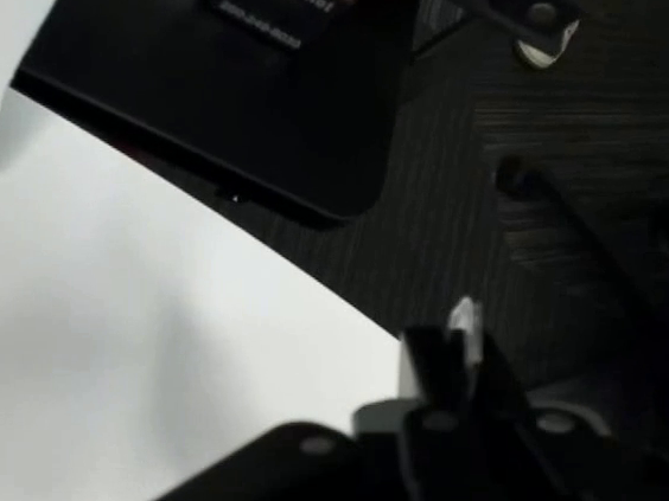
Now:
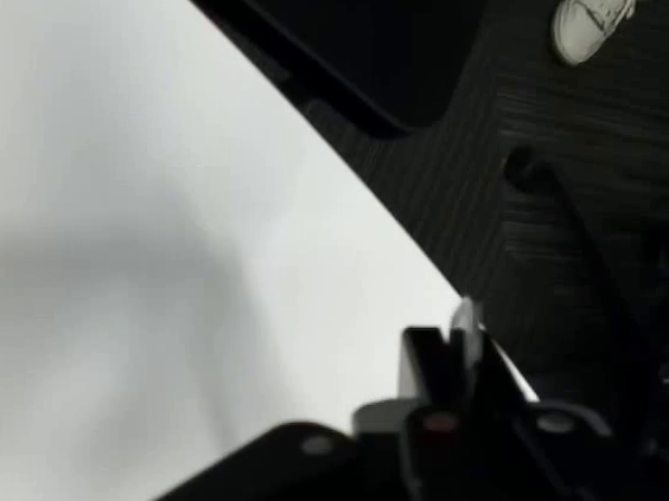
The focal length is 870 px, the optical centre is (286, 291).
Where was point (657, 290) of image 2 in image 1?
out of view
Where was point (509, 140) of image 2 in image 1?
[494, 153]
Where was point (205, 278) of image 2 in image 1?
[181, 399]
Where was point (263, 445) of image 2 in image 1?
on the gripper
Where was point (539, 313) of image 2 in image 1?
[558, 315]
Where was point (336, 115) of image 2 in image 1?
[280, 218]
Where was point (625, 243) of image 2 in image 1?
[630, 229]
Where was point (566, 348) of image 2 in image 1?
[592, 344]
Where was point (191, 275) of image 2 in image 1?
[167, 399]
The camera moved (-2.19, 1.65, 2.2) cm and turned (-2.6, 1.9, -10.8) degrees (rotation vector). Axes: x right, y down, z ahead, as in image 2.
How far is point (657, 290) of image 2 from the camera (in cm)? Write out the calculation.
Same point in image 1: out of view, so can't triangulate
Depth by eye: about 143.3 cm
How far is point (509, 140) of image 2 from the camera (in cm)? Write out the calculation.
Same point in image 1: (494, 153)
Lens distortion: small
Corrected for the turn = (494, 153) rotated by (2.6, -1.9, 10.8) degrees = (491, 153)
Parallax in x = 491 - 509 = -18 px
Pixels from centre = 491 - 286 = 205 px
Depth = (focal length * move right - pixels from centre * move ahead) / parallax = (870 * (-2.19) - 205 * 2.2) / (-18) = (-1905.3 - 451) / (-18) = -2356.3 / (-18) = 130.9 cm
